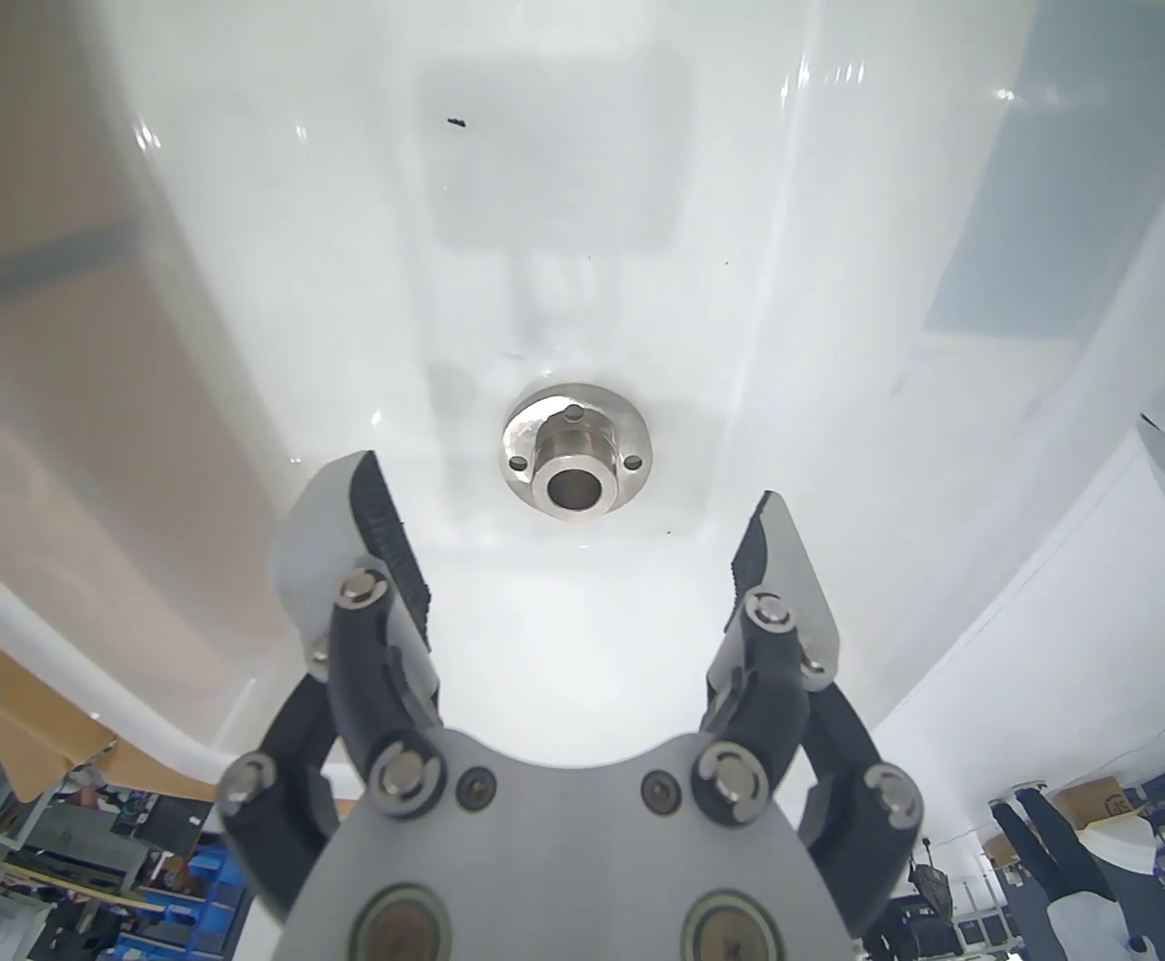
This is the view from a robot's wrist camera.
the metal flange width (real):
2 inches
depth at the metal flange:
6 inches
